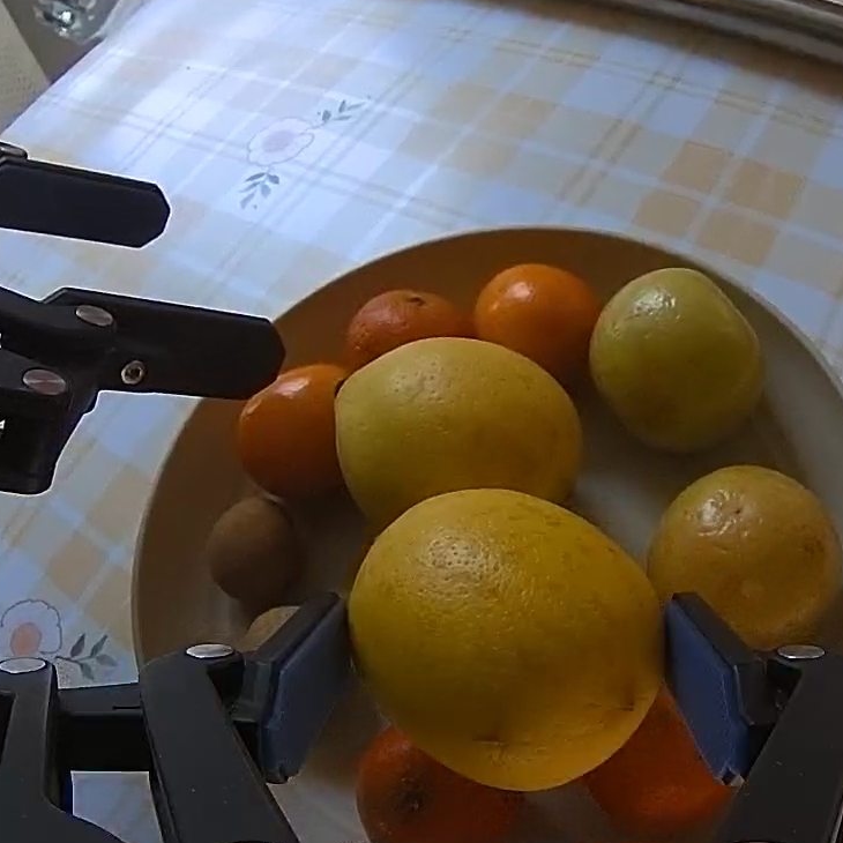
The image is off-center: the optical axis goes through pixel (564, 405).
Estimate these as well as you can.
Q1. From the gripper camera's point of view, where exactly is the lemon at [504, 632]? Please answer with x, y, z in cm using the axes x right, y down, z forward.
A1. (-0.1, 3.2, 12.0)

